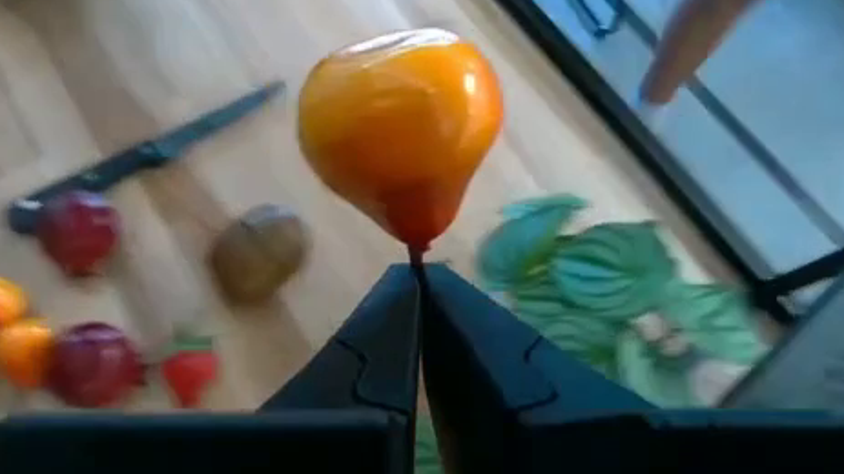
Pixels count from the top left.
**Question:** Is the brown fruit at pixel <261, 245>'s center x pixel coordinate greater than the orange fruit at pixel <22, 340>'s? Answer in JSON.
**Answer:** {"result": "yes"}

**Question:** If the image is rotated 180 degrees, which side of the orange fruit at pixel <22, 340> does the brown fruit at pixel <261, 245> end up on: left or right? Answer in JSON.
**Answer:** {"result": "left"}

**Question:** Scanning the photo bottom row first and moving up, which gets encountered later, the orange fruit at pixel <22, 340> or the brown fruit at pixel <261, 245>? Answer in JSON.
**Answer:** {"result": "the brown fruit"}

